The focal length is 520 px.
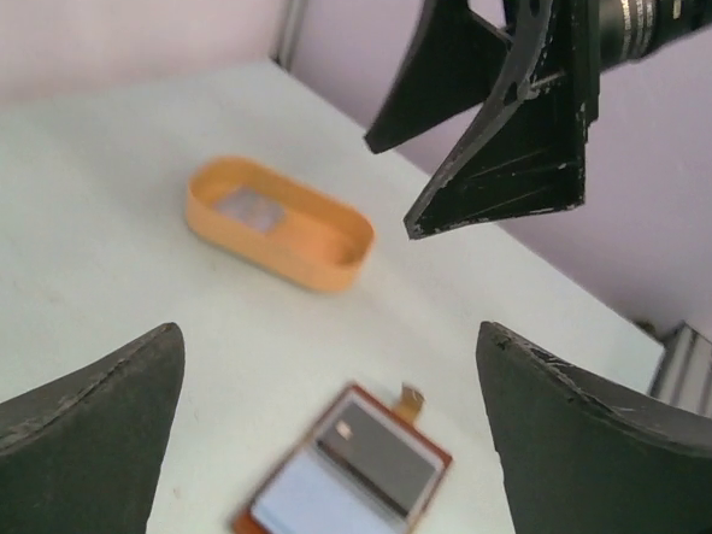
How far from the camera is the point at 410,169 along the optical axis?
736 mm

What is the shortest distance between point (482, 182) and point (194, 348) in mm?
284

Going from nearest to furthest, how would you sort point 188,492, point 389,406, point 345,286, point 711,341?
point 188,492, point 389,406, point 345,286, point 711,341

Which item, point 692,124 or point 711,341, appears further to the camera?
point 711,341

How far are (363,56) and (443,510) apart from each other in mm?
652

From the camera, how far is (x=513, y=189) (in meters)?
0.242

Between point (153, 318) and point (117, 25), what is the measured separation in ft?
1.283

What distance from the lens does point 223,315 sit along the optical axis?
454mm

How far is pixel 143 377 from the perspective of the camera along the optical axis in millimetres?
118

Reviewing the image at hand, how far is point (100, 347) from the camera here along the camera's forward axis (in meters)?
0.393

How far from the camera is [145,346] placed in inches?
4.75

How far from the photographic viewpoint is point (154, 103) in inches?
25.32

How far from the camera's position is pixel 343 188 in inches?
25.54

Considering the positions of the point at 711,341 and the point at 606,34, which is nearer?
the point at 606,34

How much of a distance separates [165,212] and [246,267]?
0.336 ft

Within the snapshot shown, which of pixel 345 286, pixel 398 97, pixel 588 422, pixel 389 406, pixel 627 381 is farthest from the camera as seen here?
pixel 627 381

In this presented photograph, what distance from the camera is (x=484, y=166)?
233mm

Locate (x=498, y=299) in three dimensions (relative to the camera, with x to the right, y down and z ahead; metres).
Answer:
(0.161, 0.037, 0.595)

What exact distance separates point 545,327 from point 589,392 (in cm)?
52.4

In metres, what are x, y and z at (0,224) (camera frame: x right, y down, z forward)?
(-0.313, -0.037, 0.440)

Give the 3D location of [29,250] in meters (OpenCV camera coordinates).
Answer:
(-0.282, -0.015, 0.432)

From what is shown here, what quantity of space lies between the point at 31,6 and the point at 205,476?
0.497 m

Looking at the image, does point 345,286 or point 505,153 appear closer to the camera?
point 505,153
